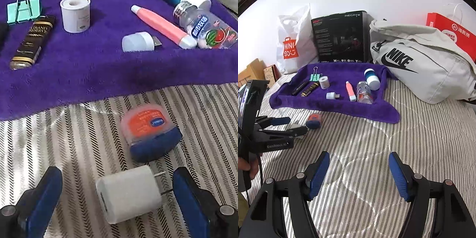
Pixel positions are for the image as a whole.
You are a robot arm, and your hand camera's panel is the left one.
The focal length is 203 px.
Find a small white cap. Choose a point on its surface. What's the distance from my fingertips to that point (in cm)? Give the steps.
Where the fingertips would meet: pixel (117, 170), depth ≈ 13.1 cm
Small white cap: pixel (137, 42), depth ≈ 16.2 cm
Ahead = object depth - fingertip depth = 16.2 - 13.1 = 3.1 cm
Right of the fingertips ≈ 1.7 cm
Down from the fingertips ≈ -9.8 cm
Total distance = √(ahead² + right² + down²) = √(3.1² + 1.7² + (-9.8)²) = 10.4 cm
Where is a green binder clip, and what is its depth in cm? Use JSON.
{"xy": [23, 9], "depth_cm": 19.2}
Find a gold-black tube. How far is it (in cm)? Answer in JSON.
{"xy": [33, 42], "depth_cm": 16.8}
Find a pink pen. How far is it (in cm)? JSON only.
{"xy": [161, 25], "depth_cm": 19.5}
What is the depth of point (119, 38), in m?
0.19
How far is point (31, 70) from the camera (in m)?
0.12
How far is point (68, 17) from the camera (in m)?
0.18
